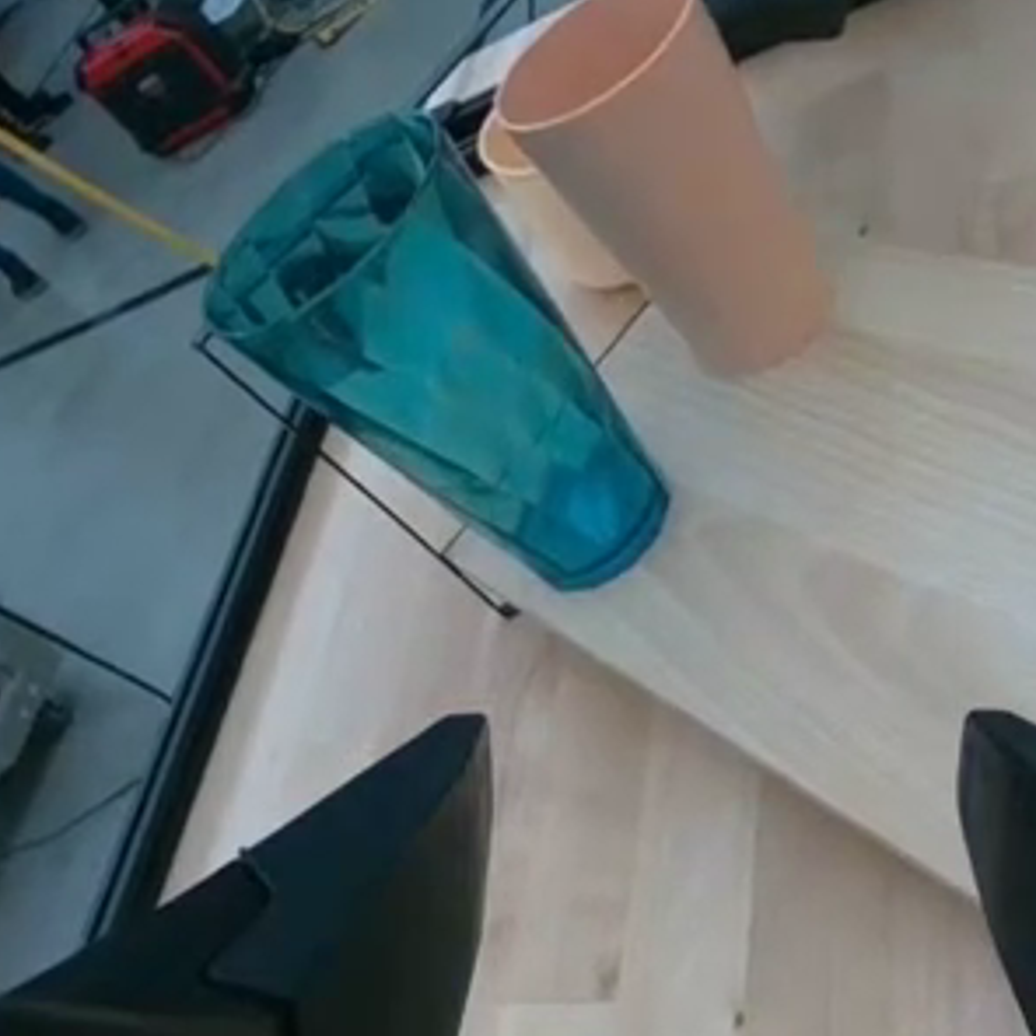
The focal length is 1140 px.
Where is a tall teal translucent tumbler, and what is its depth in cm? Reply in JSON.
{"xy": [383, 302], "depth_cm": 30.6}
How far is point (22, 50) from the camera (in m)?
4.184
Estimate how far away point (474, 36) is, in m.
3.164
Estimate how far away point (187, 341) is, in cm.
298.1
